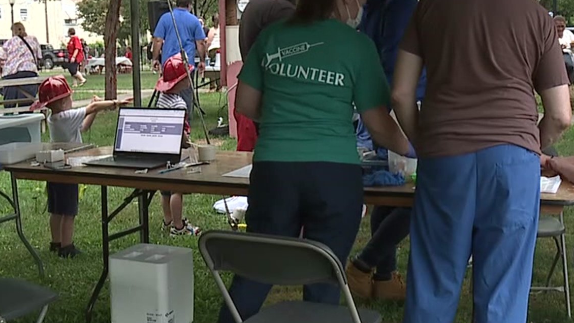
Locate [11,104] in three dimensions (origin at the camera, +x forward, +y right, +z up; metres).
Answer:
(11.11, -3.53, 0.74)

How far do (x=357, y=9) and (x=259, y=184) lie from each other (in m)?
0.72

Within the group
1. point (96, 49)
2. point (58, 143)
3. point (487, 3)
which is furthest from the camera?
point (96, 49)

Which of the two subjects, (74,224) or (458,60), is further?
(74,224)

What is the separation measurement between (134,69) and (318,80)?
2178 millimetres

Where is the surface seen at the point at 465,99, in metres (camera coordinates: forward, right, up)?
(2.58, 0.56, 0.19)

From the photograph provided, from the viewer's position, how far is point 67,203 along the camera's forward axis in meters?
5.11

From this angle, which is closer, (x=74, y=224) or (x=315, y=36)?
(x=315, y=36)

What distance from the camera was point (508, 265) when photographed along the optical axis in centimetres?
262

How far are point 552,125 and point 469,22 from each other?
0.45 metres

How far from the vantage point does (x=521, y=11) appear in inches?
100

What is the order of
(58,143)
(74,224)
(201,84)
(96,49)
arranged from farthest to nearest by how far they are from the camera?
(96,49), (201,84), (74,224), (58,143)

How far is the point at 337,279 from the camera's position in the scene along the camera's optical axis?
240 centimetres

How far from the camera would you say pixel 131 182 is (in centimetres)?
358

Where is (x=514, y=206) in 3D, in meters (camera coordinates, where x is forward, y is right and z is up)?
(2.57, 0.71, -0.14)

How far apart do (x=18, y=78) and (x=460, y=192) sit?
1013cm

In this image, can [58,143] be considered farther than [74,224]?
No

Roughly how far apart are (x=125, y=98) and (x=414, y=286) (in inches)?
115

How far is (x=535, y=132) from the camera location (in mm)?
2608

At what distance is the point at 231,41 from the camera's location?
972 centimetres

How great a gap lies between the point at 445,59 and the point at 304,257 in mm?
771

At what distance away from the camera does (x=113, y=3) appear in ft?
38.5

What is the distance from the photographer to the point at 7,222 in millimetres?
6138
